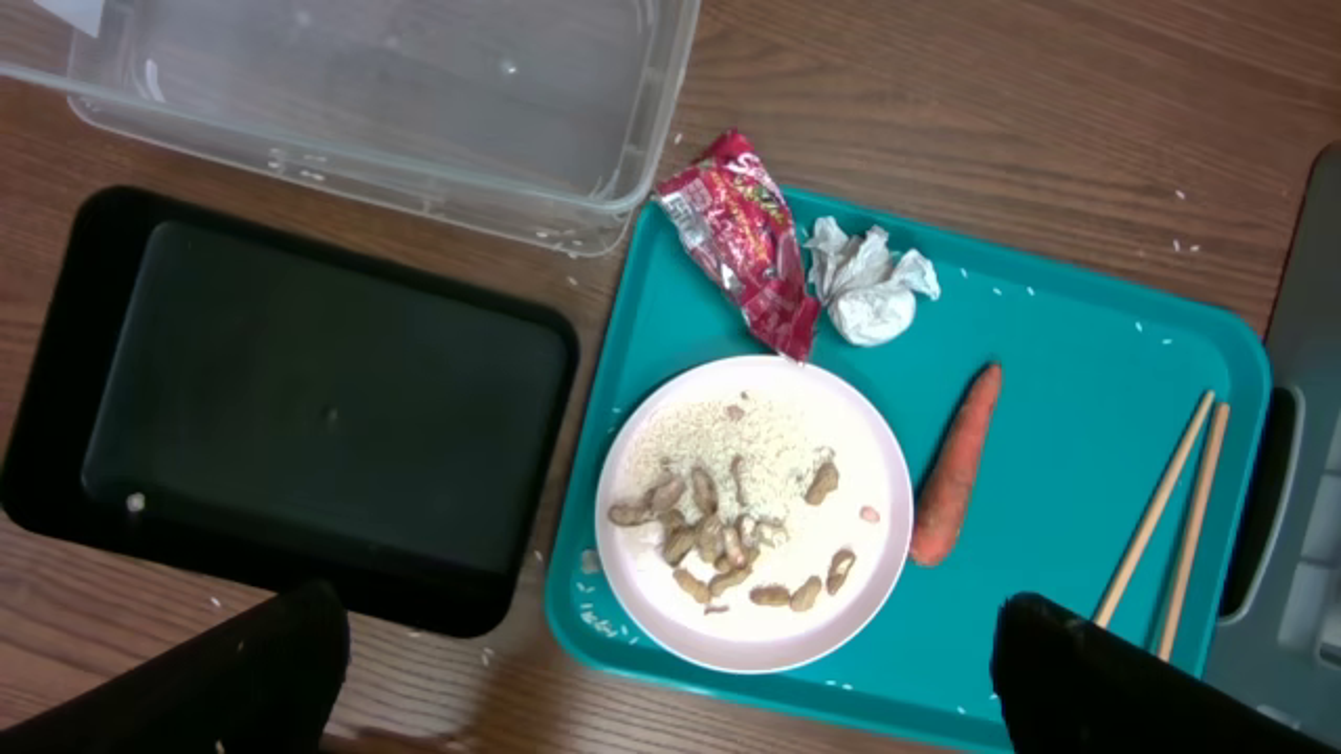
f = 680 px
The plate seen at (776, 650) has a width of 18.6 centimetres.
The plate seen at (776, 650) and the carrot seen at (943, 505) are 13.1 centimetres apart.
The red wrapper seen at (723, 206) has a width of 5.5 centimetres.
